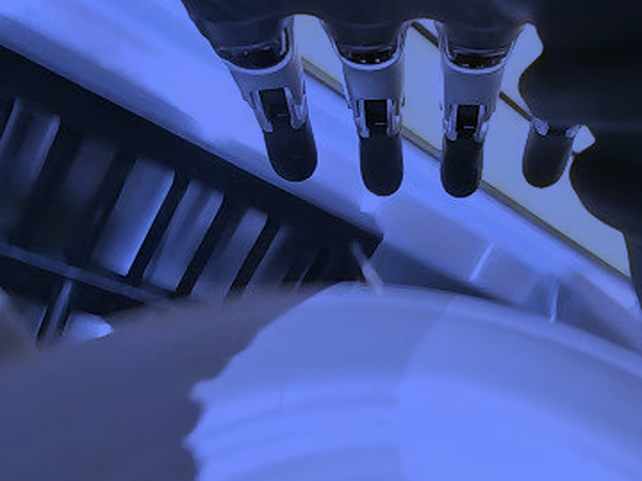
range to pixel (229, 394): 141 mm
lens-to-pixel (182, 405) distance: 136 mm
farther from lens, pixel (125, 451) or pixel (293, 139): Pixel (293, 139)
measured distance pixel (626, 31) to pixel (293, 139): 109 mm
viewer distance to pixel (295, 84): 143 mm
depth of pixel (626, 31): 50 mm
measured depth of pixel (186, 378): 139 mm
